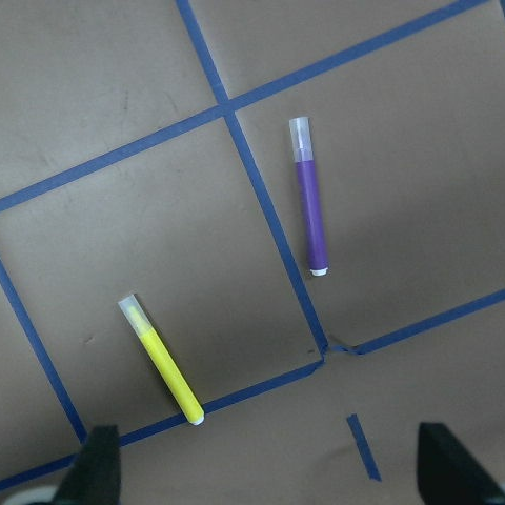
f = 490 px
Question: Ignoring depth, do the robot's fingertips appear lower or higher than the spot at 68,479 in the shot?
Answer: higher

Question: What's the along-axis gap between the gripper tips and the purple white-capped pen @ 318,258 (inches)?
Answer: ~10.3 inches

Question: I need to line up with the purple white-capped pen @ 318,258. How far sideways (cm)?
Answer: right 6.0 centimetres

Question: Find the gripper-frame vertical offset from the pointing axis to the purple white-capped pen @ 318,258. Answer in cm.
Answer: up 2.7 centimetres

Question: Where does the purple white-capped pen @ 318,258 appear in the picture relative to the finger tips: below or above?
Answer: above

